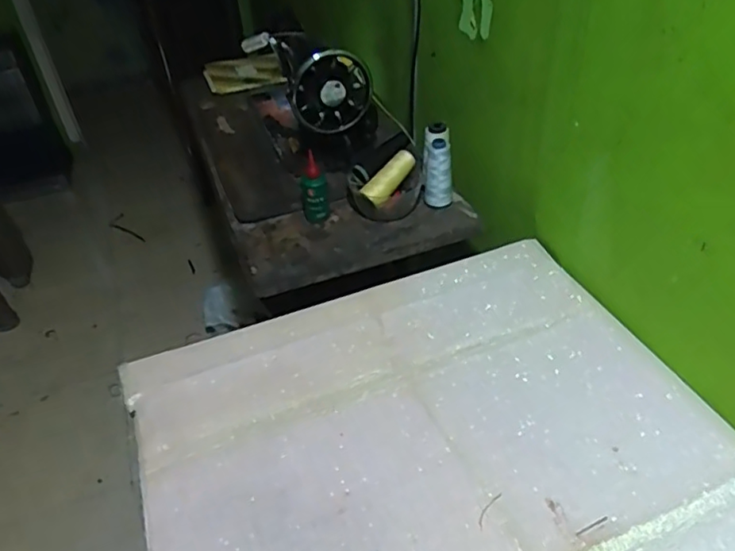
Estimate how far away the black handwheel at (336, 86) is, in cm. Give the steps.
Endpoints: (330, 49), (330, 135)
True span ~ 14.1 cm
Apparent span = 135 - 49 = 86 px
Focal length ~ 600 px
Distance = focal length * true span / apparent span = 600 * 14.1 / 86 = 98.4 cm
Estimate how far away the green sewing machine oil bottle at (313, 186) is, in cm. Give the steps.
Endpoints: (310, 149), (317, 223)
True span ~ 12.0 cm
Apparent span = sqrt((317 - 310)**2 + (223 - 149)**2) = 74 px
Distance = focal length * true span / apparent span = 600 * 12.0 / 74 = 97.3 cm
